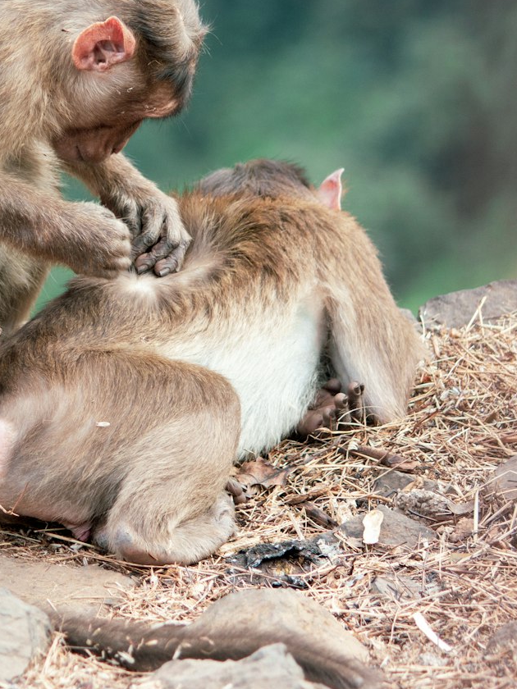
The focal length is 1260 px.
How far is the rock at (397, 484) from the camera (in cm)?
452.7
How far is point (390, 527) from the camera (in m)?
4.172
